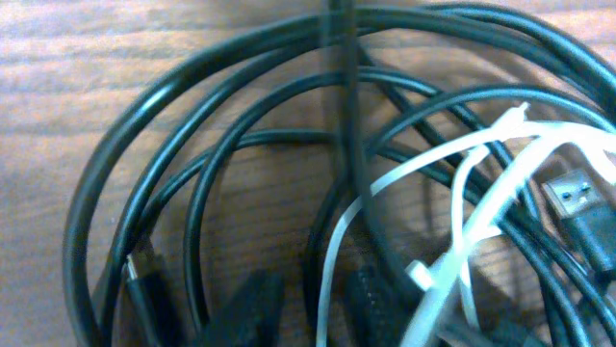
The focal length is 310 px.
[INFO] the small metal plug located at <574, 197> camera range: 0.105 m
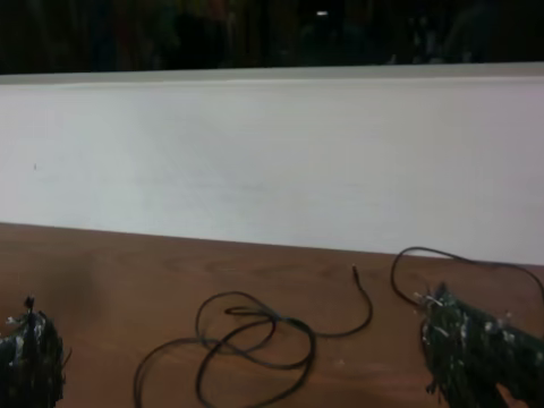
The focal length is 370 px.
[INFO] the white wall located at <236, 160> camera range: 0.771 m
